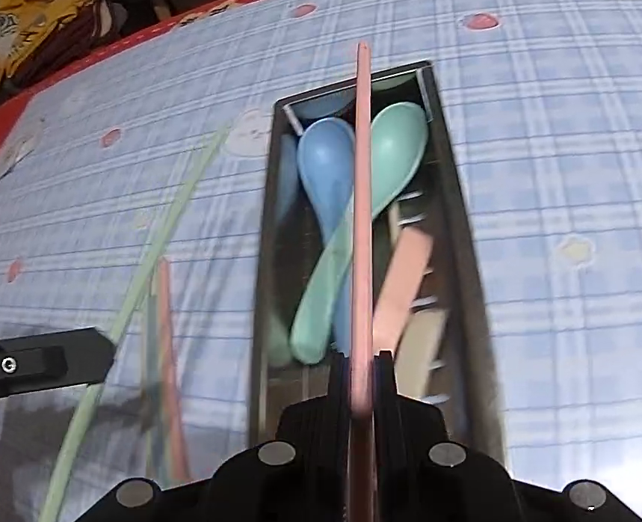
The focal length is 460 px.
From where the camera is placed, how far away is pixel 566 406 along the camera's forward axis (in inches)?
6.56

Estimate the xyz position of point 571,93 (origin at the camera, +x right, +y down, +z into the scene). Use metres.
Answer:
(0.155, -0.105, 0.243)

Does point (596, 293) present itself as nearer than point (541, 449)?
No

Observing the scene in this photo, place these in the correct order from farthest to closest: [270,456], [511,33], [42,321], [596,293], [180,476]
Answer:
[42,321] > [511,33] > [180,476] > [596,293] > [270,456]

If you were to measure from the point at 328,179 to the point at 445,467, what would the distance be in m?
0.20

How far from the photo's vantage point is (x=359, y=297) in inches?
5.35

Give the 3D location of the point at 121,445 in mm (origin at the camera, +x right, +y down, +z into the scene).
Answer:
(-119, 108, 238)

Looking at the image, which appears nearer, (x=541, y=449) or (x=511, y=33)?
(x=541, y=449)

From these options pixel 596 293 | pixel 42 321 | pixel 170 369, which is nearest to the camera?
pixel 596 293

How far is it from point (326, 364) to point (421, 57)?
230 millimetres

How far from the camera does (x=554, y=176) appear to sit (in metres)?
0.22

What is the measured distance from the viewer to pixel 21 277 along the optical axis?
362 millimetres

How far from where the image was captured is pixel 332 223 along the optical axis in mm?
236

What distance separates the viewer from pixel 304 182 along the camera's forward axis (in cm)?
25.8

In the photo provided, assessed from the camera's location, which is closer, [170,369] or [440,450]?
[440,450]

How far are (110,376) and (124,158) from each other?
206 mm

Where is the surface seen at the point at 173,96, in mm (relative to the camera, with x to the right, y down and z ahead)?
(-143, -155, 404)

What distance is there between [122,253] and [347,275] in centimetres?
19.2

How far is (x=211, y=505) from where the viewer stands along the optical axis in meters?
0.07

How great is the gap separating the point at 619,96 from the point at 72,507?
0.43 meters

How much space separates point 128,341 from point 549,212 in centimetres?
25.8

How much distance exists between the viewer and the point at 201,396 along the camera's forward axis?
0.23 metres

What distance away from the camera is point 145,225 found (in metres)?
0.32
